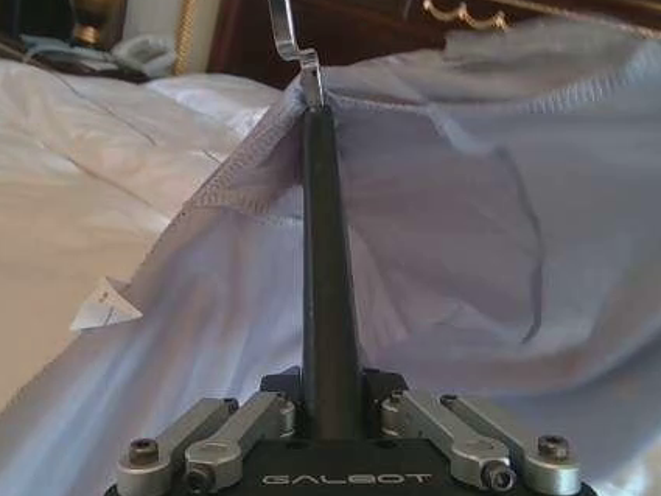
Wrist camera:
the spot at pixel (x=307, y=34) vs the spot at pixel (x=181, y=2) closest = The spot at pixel (x=307, y=34).
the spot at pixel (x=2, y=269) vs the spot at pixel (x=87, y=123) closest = The spot at pixel (x=2, y=269).
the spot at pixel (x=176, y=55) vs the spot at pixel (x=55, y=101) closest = The spot at pixel (x=55, y=101).
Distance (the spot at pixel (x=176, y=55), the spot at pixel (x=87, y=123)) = 1.20 meters.
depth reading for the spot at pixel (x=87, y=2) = 2.26 meters.
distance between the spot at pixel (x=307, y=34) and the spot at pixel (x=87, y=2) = 0.92 meters.
